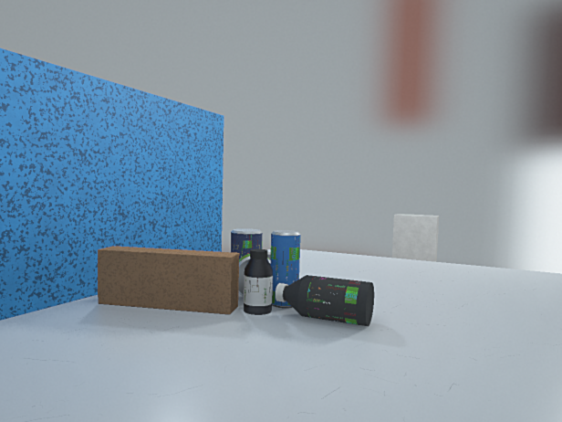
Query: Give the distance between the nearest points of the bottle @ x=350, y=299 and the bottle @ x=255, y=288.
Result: 0.009 m
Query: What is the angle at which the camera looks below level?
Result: 3 degrees
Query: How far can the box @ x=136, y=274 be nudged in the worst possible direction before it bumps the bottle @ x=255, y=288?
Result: 0.014 m
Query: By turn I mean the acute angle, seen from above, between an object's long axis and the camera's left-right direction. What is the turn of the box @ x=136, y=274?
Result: 9 degrees
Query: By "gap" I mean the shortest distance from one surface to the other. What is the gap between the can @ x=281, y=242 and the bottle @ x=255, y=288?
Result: 0.013 m
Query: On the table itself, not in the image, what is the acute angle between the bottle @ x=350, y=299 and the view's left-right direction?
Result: 23 degrees
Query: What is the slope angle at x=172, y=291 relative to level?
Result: 90 degrees
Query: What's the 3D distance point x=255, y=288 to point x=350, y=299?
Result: 0.158 m
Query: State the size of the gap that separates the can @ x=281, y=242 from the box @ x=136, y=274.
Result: 0.058 m
